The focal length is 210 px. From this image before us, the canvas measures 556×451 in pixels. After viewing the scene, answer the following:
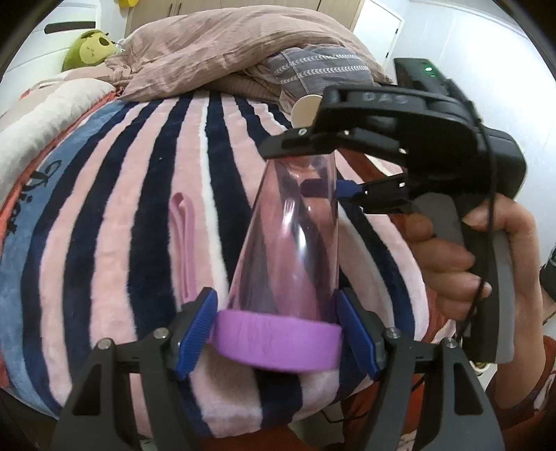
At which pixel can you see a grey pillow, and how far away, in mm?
[319,66], 367 mm

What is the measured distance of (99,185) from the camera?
163 millimetres

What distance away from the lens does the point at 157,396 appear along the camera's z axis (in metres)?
0.043

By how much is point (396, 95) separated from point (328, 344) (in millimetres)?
124

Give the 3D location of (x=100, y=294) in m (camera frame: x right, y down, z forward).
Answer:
(-0.123, 0.041, 0.106)

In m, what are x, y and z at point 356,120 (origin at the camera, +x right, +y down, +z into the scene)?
(0.039, -0.057, 0.089)

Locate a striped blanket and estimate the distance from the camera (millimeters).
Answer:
(115, 215), 148 millimeters

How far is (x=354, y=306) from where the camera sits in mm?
97

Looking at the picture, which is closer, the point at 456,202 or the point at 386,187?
the point at 456,202

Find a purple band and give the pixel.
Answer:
(278, 342)

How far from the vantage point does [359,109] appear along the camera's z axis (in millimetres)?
82

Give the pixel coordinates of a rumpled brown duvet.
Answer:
[222,45]

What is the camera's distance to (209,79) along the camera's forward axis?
0.401 metres

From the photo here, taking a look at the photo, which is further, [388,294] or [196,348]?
[388,294]

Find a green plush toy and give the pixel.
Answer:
(90,49)

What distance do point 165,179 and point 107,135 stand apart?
18.1 cm

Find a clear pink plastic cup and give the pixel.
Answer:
(291,239)

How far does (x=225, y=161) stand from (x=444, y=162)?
217mm

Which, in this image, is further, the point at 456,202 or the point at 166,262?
the point at 166,262

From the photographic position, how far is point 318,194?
0.480 feet

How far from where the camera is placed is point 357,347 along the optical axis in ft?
0.270

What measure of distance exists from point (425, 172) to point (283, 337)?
118 millimetres
